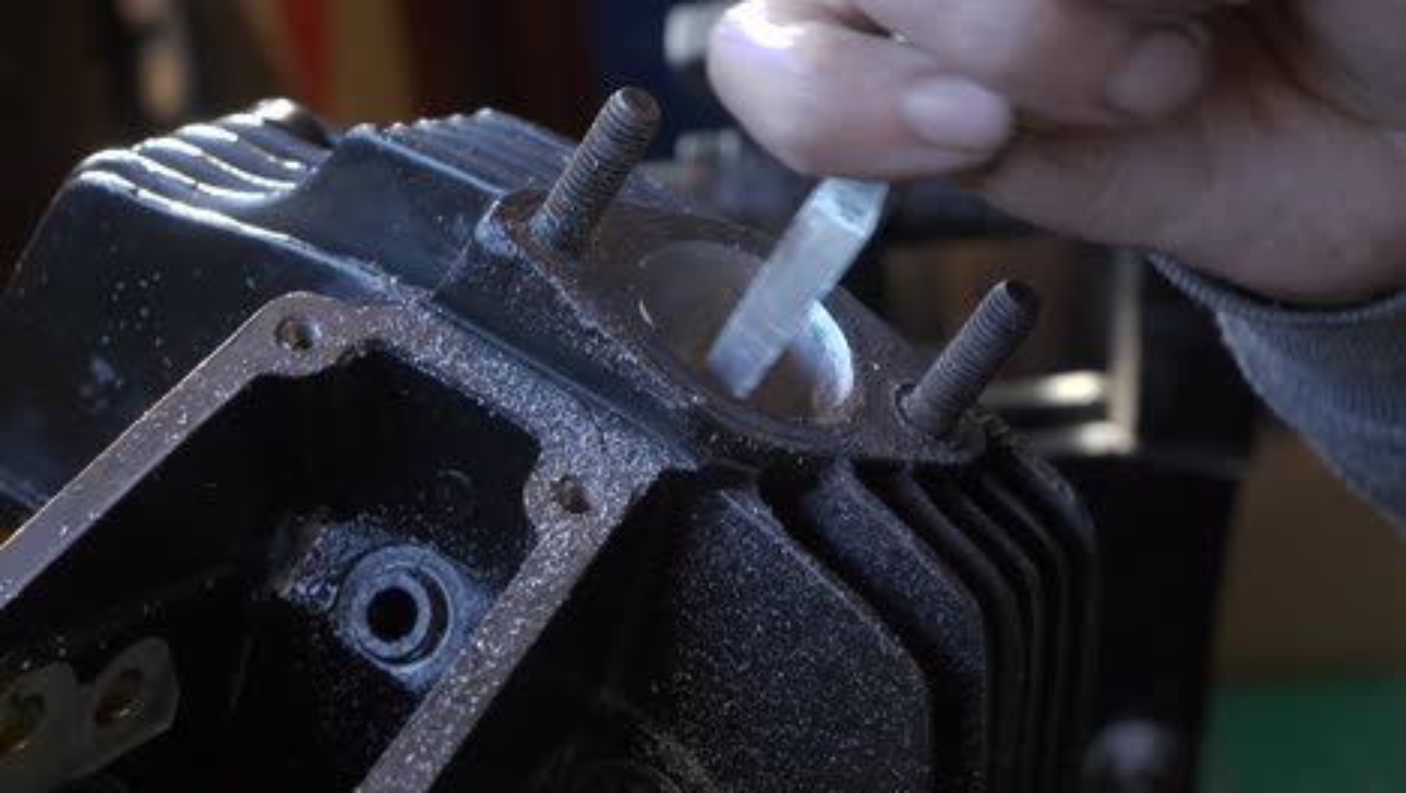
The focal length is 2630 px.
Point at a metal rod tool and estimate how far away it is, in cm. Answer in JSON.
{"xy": [797, 280], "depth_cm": 32.5}
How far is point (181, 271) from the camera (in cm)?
33.2
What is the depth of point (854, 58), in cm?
32.0
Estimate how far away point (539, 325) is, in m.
0.305
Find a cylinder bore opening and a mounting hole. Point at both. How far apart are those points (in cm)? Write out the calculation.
Cylinder bore opening: at (707, 304), depth ≈ 34.0 cm
Mounting hole: at (398, 605), depth ≈ 31.5 cm
Difference across the image ≈ 5.2 cm
Depth difference = 34.0 - 31.5 = 2.5 cm
Total distance = √(difference across the image² + depth difference²) = √(5.2² + 2.5²) = 5.8 cm
